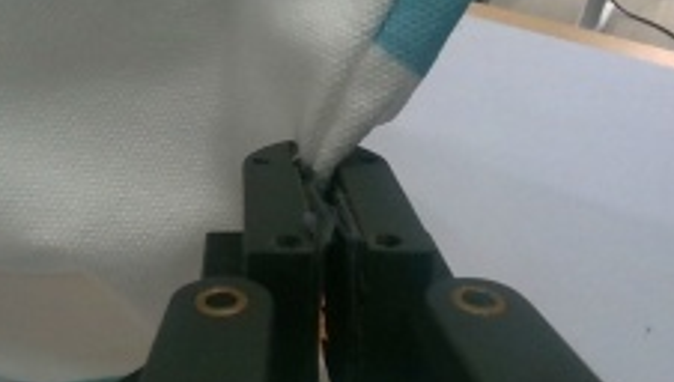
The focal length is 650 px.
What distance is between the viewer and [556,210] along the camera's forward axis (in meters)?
0.299

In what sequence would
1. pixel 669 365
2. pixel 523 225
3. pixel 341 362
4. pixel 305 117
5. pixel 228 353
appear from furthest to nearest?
pixel 523 225
pixel 669 365
pixel 305 117
pixel 341 362
pixel 228 353

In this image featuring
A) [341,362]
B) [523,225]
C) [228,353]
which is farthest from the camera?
[523,225]

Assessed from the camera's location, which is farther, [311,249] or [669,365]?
[669,365]

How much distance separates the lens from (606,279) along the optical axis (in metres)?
0.272

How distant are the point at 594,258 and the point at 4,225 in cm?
23.4

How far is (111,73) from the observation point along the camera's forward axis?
0.118 meters

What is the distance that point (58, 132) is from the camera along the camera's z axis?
120mm

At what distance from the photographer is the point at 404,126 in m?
0.338

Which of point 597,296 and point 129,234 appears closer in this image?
point 129,234

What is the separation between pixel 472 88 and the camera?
36.6cm

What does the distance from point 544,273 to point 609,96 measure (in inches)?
5.64

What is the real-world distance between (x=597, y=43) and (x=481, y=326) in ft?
1.401

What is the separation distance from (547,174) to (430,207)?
6.2 cm

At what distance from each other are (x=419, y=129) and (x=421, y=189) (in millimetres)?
45

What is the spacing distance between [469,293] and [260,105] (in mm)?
58

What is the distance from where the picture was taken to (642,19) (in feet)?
6.098

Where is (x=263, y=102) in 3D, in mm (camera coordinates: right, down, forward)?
(-14, -16, 118)

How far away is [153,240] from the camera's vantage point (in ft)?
0.415

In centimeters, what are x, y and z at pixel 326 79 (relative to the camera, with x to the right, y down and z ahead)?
(-0.2, -1.7, 9.8)

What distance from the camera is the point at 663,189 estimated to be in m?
0.315

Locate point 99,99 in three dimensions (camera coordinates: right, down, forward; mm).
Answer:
(-46, -18, 120)

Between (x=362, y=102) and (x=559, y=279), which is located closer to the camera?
(x=362, y=102)
